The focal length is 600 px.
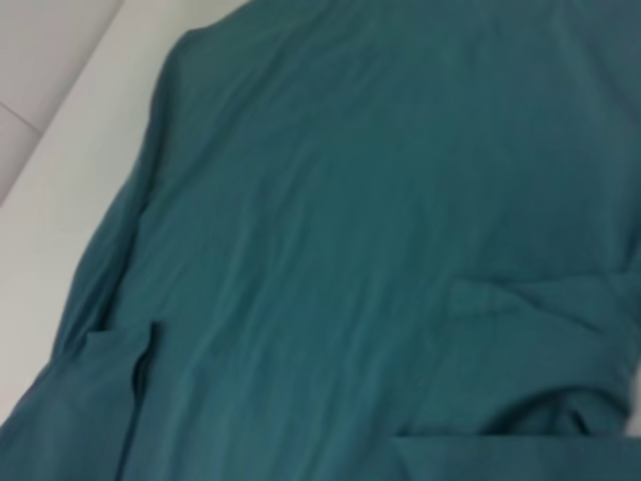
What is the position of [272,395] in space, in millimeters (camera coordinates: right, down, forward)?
(-29, 83, 331)

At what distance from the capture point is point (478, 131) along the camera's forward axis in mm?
352

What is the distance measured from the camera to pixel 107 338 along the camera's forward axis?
458 mm

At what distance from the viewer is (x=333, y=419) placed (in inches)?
11.77

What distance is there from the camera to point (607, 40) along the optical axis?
1.083ft

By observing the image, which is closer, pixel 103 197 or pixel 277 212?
pixel 277 212

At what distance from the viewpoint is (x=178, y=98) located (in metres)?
0.66

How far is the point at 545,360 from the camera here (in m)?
0.24

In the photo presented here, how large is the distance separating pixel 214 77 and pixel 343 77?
8.16 inches

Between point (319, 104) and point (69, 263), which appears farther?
point (69, 263)

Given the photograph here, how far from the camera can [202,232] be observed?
1.561ft

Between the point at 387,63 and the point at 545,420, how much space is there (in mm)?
299

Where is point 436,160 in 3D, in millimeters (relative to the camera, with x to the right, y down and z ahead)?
(65, -49, 359)

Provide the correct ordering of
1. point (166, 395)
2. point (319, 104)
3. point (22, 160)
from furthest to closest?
1. point (22, 160)
2. point (319, 104)
3. point (166, 395)

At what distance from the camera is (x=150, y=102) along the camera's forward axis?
659mm

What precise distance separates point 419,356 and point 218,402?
131 mm

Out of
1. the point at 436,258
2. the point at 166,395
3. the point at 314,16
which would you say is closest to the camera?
the point at 436,258

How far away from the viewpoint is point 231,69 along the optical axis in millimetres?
622

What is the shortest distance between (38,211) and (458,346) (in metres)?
0.63

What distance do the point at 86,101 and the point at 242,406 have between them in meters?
0.69

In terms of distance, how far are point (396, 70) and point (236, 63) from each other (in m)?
0.24

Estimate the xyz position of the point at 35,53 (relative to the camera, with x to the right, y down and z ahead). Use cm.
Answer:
(-45.1, -29.5, 95.1)
